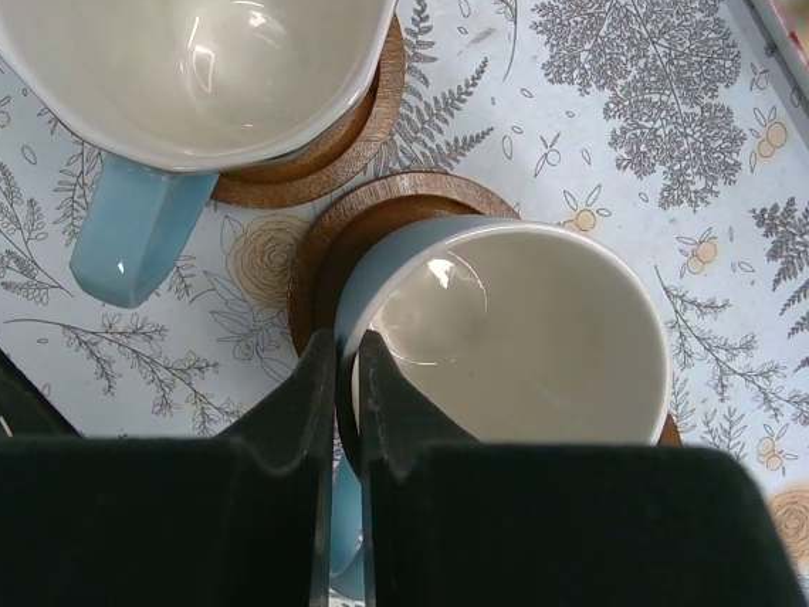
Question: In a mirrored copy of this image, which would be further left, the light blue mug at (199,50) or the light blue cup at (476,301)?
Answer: the light blue cup

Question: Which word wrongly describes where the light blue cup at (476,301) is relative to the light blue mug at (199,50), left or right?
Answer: left

